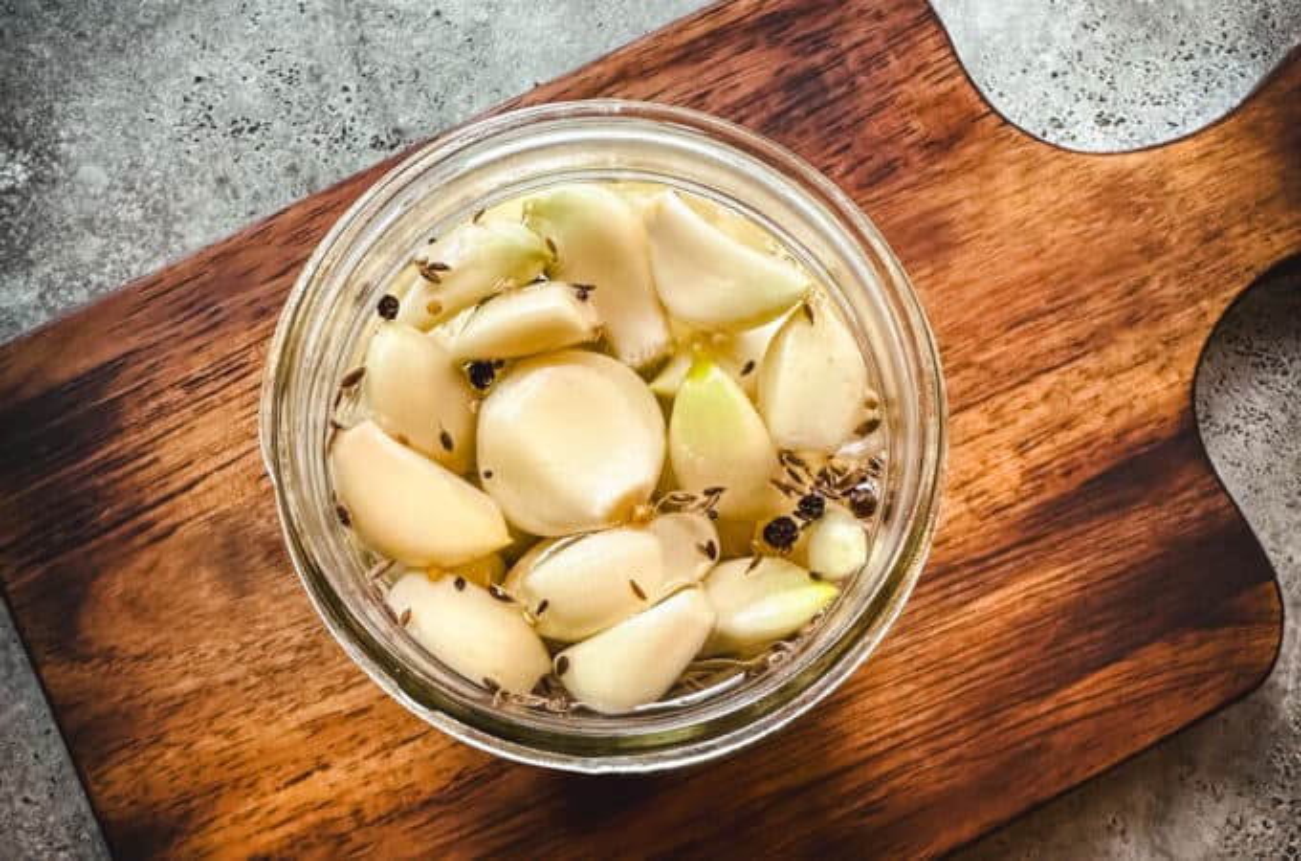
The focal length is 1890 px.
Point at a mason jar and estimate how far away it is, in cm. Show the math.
Position in the image: (513, 175)
Endpoints: (341, 220), (886, 622)
Size in the image = sqrt((886 - 341)^2 + (622 - 220)^2) = 677 px
True size: about 8.8 cm
Distance from the camera = focal length * true size / size in the image = 1890 * 8.8 / 677 = 24.6 cm
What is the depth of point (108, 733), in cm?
27.3
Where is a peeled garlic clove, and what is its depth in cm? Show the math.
Position in the image: (569, 442)
Endpoints: (485, 488), (653, 397)
Size in the image = sqrt((653 - 485)^2 + (488 - 397)^2) = 191 px
True size: about 2.4 cm
Distance from the camera = focal length * true size / size in the image = 1890 * 2.4 / 191 = 23.7 cm
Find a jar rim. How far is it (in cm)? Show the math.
Position in the image: (794, 680)
Endpoints: (341, 220), (863, 657)
Size in the image = sqrt((863 - 341)^2 + (657 - 220)^2) = 681 px
True size: about 8.7 cm
Distance from the camera = focal length * true size / size in the image = 1890 * 8.7 / 681 = 24.1 cm
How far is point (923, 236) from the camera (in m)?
0.280
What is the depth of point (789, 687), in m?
0.235
